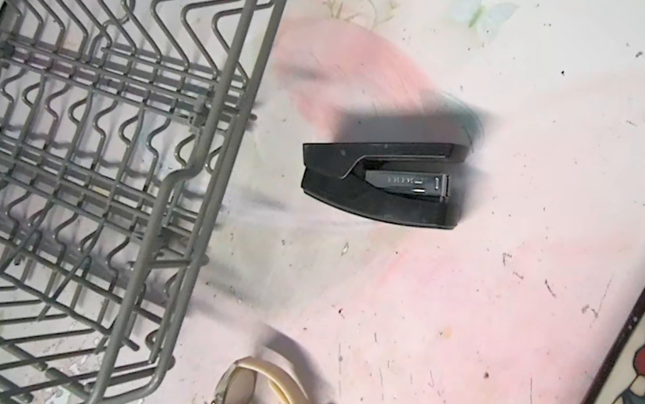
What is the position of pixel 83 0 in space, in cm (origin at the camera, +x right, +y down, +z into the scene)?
(-18.6, -15.8, 50.2)

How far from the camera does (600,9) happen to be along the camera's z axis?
27.5 centimetres

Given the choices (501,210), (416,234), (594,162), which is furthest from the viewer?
(416,234)

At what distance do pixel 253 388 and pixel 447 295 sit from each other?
0.141 metres

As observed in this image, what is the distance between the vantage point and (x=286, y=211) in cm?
38.5

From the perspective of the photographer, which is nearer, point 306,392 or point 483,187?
point 483,187

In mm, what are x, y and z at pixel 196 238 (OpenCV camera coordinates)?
(-71, 19, 376)

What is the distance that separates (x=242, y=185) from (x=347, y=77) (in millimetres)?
102

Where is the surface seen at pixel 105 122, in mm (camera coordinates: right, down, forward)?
(-156, -61, 475)

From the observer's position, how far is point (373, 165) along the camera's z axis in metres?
0.328

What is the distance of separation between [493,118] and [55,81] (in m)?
0.367

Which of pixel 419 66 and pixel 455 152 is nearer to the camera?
pixel 455 152

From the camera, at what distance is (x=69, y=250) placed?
481mm

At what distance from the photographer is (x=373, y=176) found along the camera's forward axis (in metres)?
0.326

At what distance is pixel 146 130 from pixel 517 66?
28.5 centimetres

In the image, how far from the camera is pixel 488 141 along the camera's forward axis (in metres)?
0.310

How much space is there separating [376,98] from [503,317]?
6.06 inches

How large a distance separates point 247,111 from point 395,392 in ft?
0.631

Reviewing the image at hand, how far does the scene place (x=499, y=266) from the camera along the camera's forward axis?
0.302 meters

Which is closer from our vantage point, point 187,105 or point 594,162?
point 594,162

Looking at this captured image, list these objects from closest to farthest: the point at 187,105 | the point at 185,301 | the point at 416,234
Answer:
1. the point at 416,234
2. the point at 185,301
3. the point at 187,105

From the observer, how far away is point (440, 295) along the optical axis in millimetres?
322

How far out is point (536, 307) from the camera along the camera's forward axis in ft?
0.950
